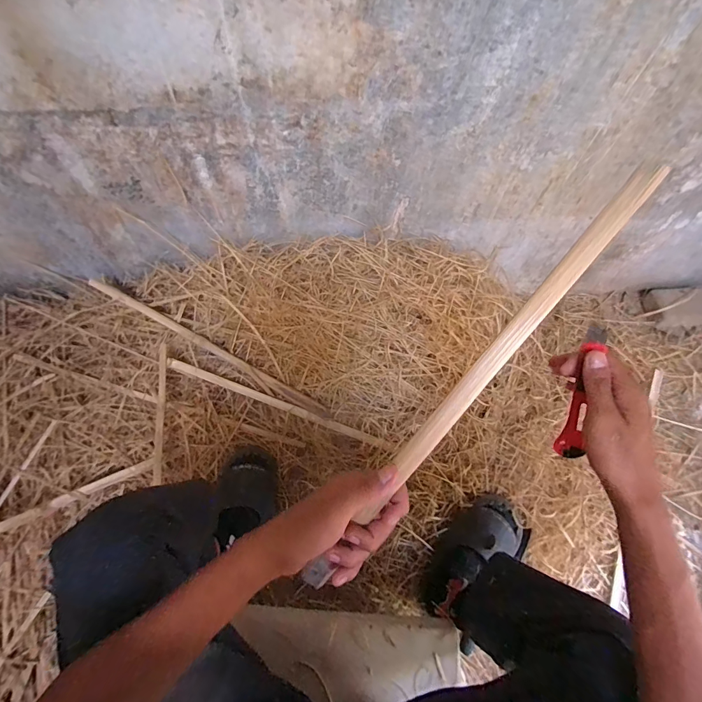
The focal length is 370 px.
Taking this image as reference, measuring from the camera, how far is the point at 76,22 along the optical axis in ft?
1.696

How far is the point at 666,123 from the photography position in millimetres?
680

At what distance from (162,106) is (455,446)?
34.08 inches

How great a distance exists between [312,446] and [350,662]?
39.5cm

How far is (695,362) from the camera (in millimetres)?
1063

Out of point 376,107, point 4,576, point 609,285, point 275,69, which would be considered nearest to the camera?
point 275,69

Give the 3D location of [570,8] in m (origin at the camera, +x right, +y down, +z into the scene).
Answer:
(0.308, -0.481, 0.523)

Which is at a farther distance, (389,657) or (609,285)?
(609,285)

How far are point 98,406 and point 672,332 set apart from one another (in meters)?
1.565

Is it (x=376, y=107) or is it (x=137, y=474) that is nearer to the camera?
(x=376, y=107)

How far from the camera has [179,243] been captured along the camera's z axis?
2.912 feet

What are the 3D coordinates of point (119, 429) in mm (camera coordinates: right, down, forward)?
(-548, 186, 882)

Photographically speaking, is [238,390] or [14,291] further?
[14,291]

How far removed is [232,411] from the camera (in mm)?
880

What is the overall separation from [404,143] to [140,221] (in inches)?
23.68

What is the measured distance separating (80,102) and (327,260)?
1.690 ft

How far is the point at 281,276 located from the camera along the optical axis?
91.0 cm

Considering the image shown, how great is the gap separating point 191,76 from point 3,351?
82.1 centimetres

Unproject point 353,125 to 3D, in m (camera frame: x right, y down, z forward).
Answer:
(0.005, -0.403, 0.666)

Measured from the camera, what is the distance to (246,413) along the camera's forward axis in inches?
34.77

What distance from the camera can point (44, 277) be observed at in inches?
38.65

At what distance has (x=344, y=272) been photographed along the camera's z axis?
2.919 ft

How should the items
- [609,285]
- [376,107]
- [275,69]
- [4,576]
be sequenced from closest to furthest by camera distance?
[275,69]
[376,107]
[4,576]
[609,285]
